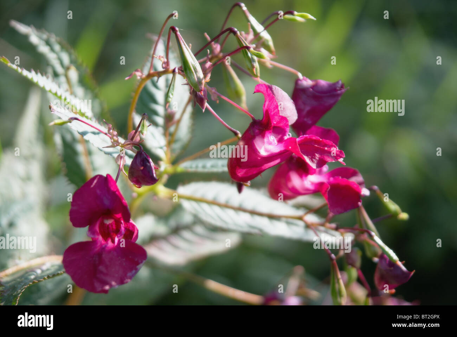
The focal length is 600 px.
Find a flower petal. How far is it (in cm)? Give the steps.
Pixel: (102, 264)
Opposite edges: (64, 267), (145, 259)
Apparent span = √((145 − 64)² + (267 − 259)²) = 81 px
True span ≈ 2.3 cm
Depth = focal length × true span ÷ apparent span = 600 × 2.3 ÷ 81 = 17.0 cm
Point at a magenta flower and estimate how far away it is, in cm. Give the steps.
Pixel: (105, 237)
Opposite edges: (98, 174), (105, 292)
Apparent span = √((105 − 98)² + (292 − 174)²) = 118 px
True span ≈ 3.4 cm
Depth = focal length × true span ÷ apparent span = 600 × 3.4 ÷ 118 = 17.3 cm
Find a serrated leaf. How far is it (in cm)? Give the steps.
Pixel: (246, 217)
Opposite edges: (178, 192), (339, 235)
Apparent span = √((339 − 178)² + (235 − 192)²) = 167 px
True span ≈ 6.0 cm
Depth = focal length × true span ÷ apparent span = 600 × 6.0 ÷ 167 = 21.6 cm
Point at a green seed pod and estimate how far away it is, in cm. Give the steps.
Pixel: (190, 63)
Opposite edges: (174, 26), (200, 91)
Apparent span = √((200 − 174)² + (91 − 26)²) = 70 px
True span ≈ 1.9 cm
Depth = focal length × true span ÷ apparent span = 600 × 1.9 ÷ 70 = 16.3 cm
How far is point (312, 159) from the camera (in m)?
0.178
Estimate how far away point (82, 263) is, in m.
0.172
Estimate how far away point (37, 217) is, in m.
0.243
